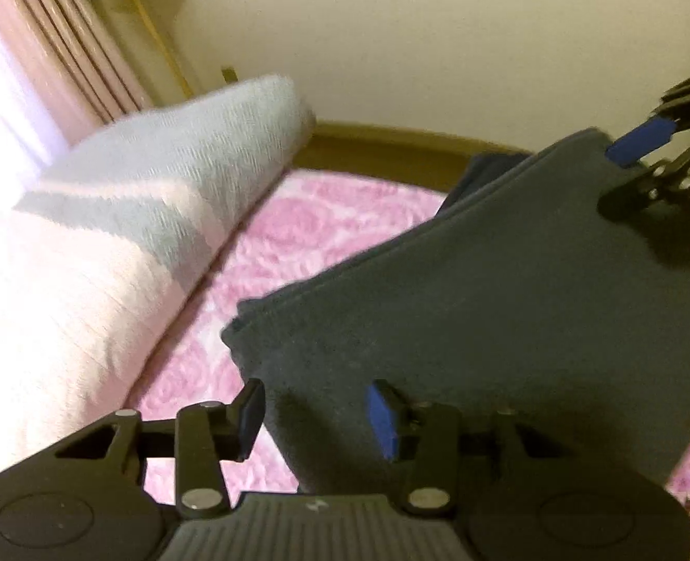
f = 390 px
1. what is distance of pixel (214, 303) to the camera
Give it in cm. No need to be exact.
That's 48 cm.
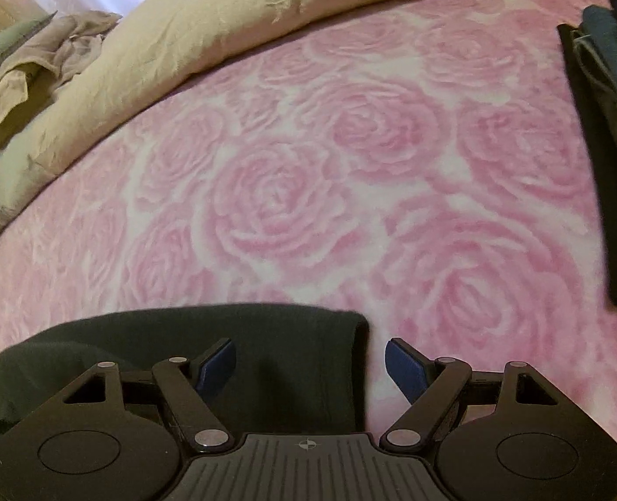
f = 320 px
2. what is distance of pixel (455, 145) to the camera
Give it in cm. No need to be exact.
That's 21 cm.
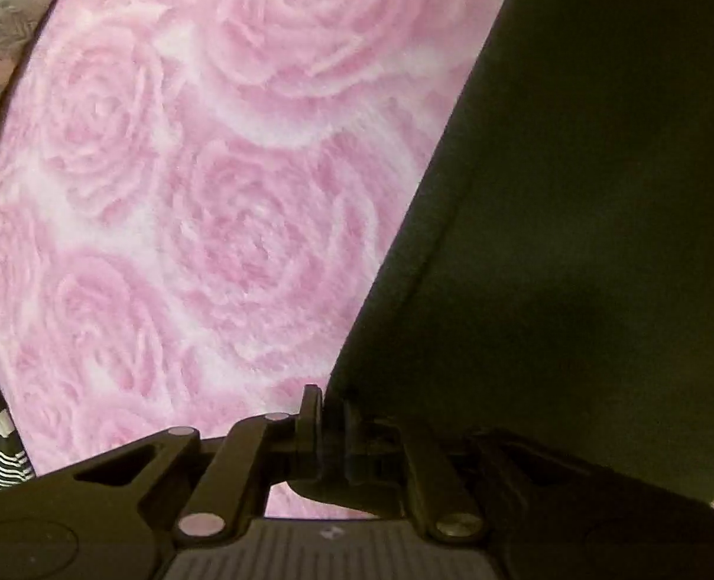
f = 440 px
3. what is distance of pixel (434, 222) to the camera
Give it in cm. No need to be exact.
That's 15 cm.
